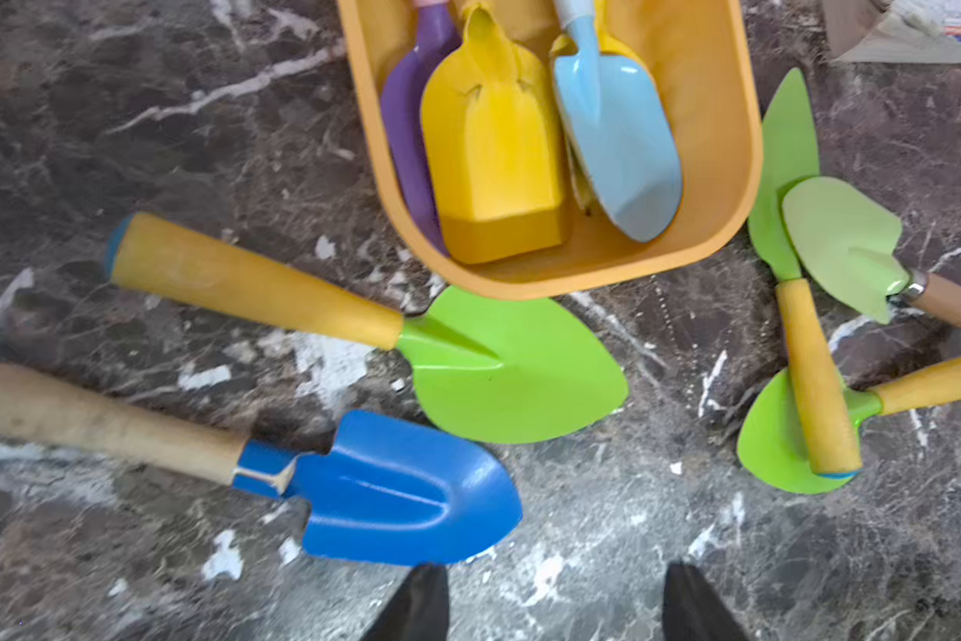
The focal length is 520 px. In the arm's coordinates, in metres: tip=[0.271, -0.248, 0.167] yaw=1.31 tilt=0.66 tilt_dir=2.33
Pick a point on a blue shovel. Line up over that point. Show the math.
Blue shovel: at (393, 486)
Spot straight below the gripper: (436, 445)
Gap right in the picture: about -0.017 m
Gap up in the picture: about -0.016 m
Picture right, in the arm's axes = (cos(yaw), sin(yaw)) = (cos(1.31), sin(1.31)) = (0.258, 0.966)
Picture up, in the arm's axes = (-sin(yaw), cos(yaw)) = (-0.966, 0.258)
Move = gap right * picture right + gap up * picture up = -0.017 * (0.258, 0.966) + (-0.016) * (-0.966, 0.258) = (0.011, -0.021) m
Target = tip + move = (0.271, -0.248) + (0.011, -0.021) = (0.282, -0.269) m
Length of the move = sqrt(0.011^2 + (-0.021)^2) = 0.024 m
Lined up before the move (within 0.02 m)? 0.024 >= 0.02, so no
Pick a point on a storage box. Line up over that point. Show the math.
Storage box: at (713, 41)
Spot straight below the gripper: (436, 445)
Gap right in the picture: about 0.112 m
Gap up in the picture: about 0.167 m
Picture right, in the arm's axes = (cos(yaw), sin(yaw)) = (cos(1.31), sin(1.31)) = (0.258, 0.966)
Picture up, in the arm's axes = (-sin(yaw), cos(yaw)) = (-0.966, 0.258)
Move = gap right * picture right + gap up * picture up = 0.112 * (0.258, 0.966) + 0.167 * (-0.966, 0.258) = (-0.132, 0.151) m
Target = tip + move = (0.271, -0.248) + (-0.132, 0.151) = (0.139, -0.097) m
Length of the move = sqrt((-0.132)^2 + 0.151^2) = 0.201 m
Lined up before the move (within 0.02 m)? 0.201 >= 0.02, so no
